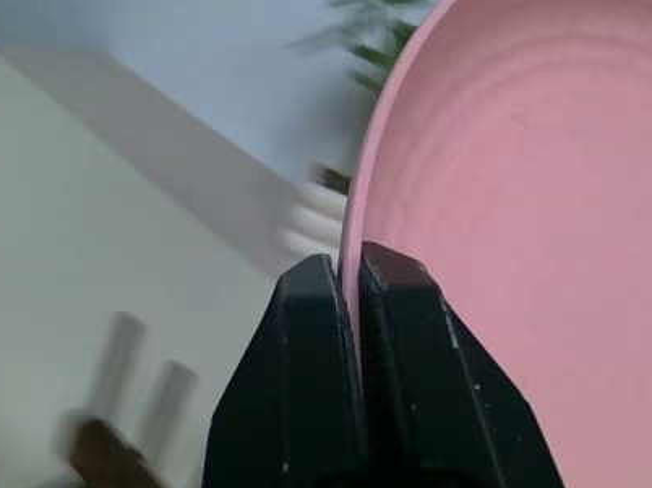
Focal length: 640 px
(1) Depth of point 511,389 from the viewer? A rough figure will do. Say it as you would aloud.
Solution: Seven centimetres.
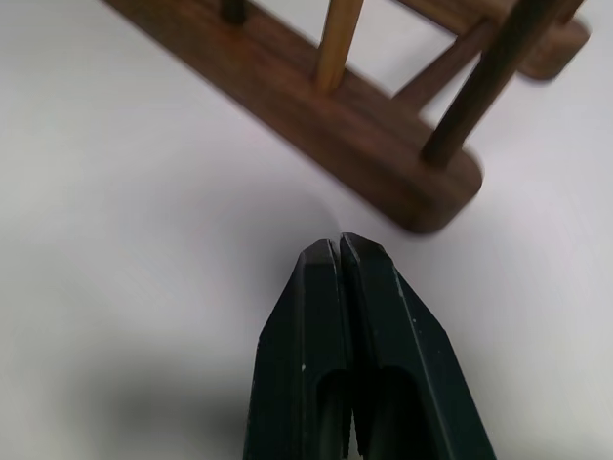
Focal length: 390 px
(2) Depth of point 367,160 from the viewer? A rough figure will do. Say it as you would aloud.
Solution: Eleven centimetres.
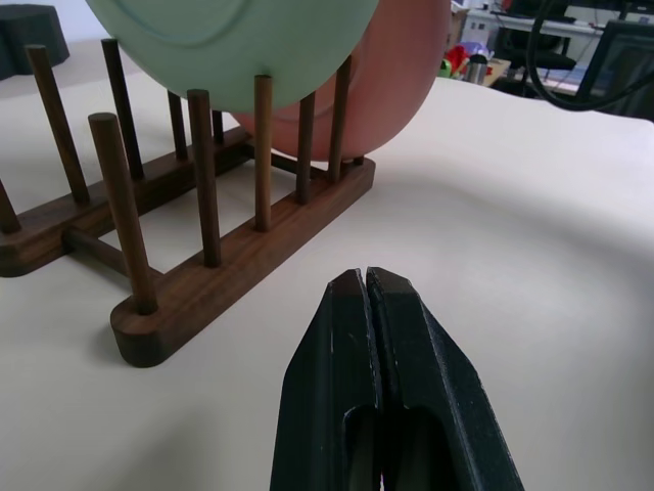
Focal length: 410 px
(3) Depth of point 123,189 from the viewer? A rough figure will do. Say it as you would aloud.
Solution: Twelve centimetres.
